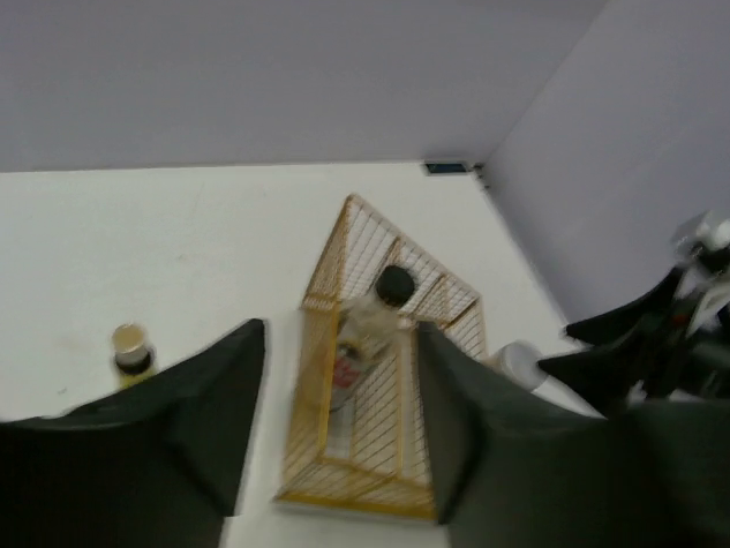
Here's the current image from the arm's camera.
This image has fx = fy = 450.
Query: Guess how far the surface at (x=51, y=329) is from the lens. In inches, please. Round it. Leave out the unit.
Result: 20
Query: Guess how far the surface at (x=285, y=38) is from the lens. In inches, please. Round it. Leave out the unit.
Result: 23
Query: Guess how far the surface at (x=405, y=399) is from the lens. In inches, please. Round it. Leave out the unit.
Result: 24
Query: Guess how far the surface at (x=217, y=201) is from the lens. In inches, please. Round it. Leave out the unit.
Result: 27
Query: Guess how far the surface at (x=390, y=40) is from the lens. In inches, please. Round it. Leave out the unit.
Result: 25
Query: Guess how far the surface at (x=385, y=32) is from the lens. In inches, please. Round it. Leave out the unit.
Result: 25
